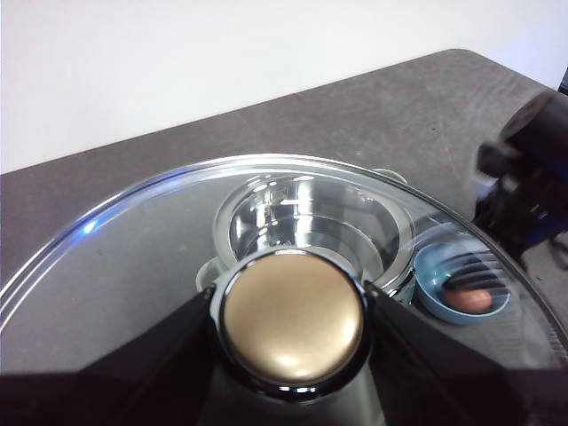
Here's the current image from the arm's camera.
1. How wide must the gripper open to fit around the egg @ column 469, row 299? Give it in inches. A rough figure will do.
Around 1 in
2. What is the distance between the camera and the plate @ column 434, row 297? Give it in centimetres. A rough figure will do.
Around 51 cm
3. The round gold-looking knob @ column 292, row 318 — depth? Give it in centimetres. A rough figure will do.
Around 10 cm
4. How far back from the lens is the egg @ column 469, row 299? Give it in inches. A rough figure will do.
Around 20 in
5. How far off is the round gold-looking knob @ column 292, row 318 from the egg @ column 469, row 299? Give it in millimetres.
Around 466 mm
